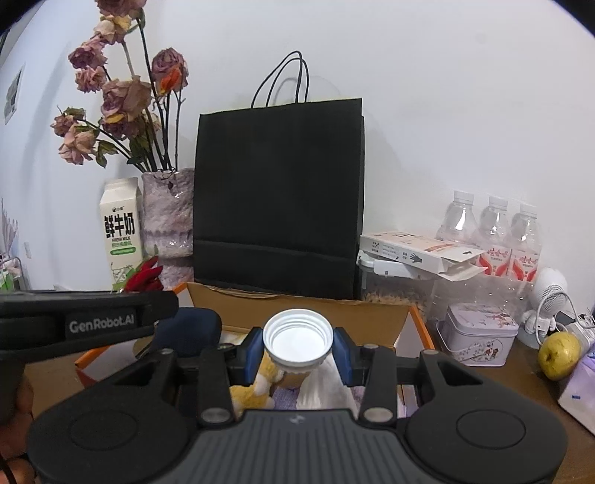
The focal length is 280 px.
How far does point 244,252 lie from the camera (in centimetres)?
39.5

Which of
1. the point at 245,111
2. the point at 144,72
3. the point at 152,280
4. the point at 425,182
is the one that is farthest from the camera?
the point at 144,72

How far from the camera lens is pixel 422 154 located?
1.246 feet

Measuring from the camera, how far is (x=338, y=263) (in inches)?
13.90

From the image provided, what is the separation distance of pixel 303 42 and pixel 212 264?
1.381 feet

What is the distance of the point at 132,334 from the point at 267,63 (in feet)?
1.64

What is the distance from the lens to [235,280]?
412mm

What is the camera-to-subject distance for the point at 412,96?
13.87 inches

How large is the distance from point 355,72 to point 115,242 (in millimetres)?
505

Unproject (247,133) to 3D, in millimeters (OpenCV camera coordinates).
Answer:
(-70, -188, 349)

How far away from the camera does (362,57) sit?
353 mm

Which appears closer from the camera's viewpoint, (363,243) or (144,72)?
(363,243)

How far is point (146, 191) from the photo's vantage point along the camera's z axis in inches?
15.83

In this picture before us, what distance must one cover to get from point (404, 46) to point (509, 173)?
27.3 cm

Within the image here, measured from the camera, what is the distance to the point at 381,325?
355 mm

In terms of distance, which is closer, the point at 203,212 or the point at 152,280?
the point at 152,280

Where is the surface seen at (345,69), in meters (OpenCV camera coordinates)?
(0.079, -0.331, 0.368)

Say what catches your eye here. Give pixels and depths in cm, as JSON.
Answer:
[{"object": "white-lidded jar", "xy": [297, 341], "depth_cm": 13.7}]
